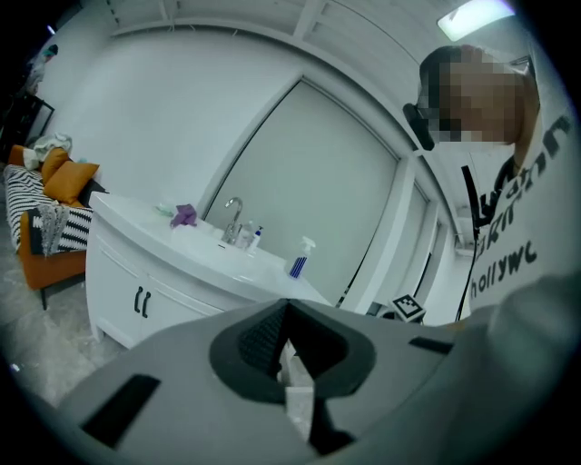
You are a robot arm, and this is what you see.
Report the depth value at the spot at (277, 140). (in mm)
1011 mm
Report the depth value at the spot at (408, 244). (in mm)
1568 mm
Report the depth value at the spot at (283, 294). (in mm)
415 mm
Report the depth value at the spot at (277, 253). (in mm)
1093 mm
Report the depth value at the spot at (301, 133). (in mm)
1060 mm
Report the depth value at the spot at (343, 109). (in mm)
1150 mm
